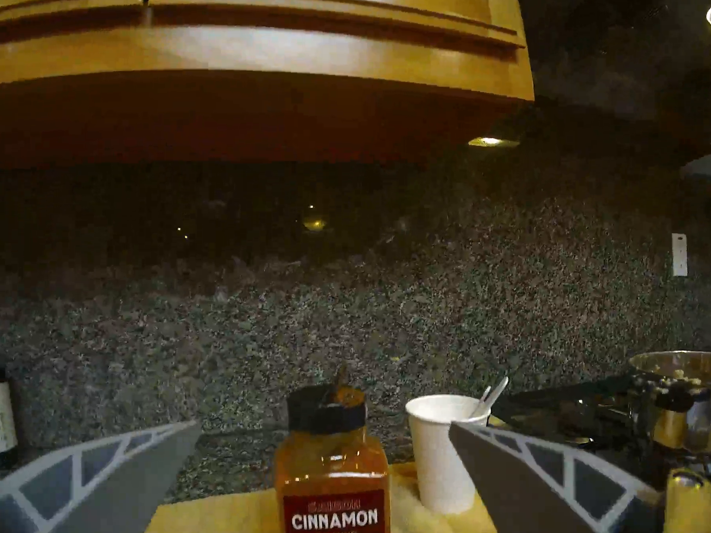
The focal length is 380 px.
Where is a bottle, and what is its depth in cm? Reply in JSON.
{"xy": [331, 470], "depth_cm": 24.0}
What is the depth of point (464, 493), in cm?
38.2
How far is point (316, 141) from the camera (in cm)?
55.6
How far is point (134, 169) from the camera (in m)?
0.585
